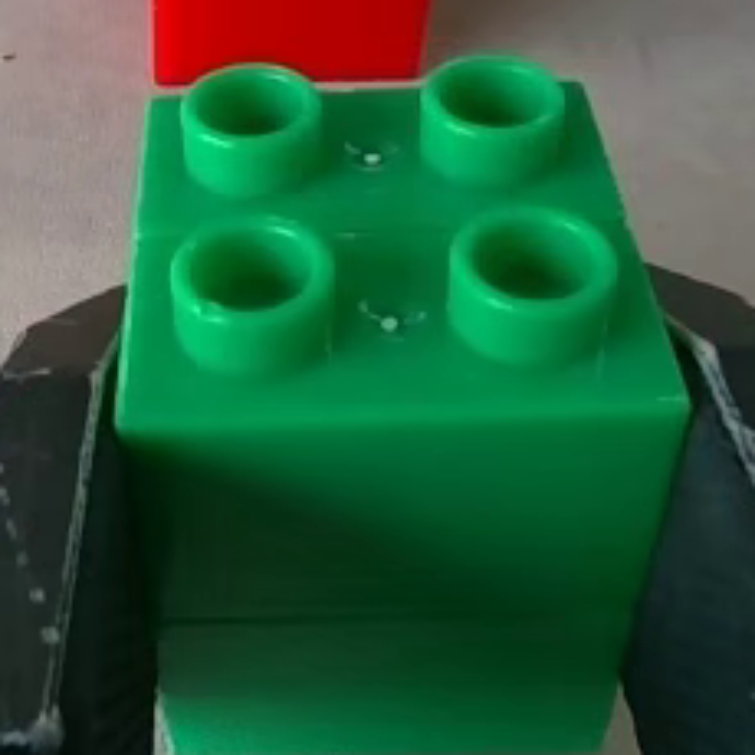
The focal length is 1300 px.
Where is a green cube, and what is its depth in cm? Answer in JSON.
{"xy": [405, 395], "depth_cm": 7.1}
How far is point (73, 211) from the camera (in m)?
0.137
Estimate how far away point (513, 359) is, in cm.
7.2
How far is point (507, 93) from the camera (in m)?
0.088
